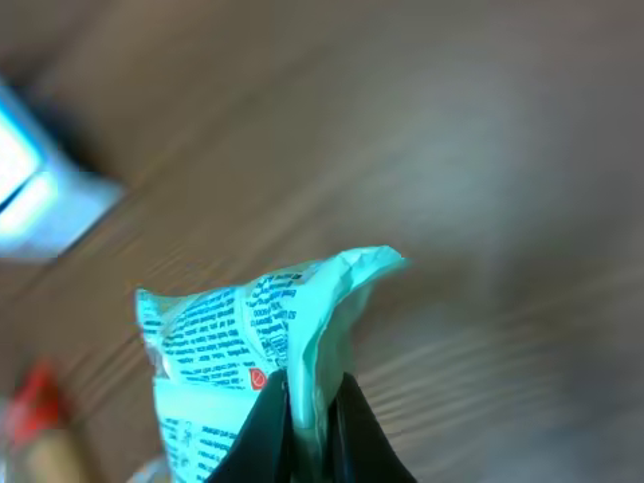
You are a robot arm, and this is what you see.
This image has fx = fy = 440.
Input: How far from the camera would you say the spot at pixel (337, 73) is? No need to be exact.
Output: 30 cm
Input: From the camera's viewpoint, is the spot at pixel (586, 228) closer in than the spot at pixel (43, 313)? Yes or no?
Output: yes
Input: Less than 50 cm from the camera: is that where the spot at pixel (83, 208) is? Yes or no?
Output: yes
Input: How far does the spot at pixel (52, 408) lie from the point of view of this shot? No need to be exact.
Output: 38 cm
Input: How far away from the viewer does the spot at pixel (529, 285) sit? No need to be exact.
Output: 26 cm
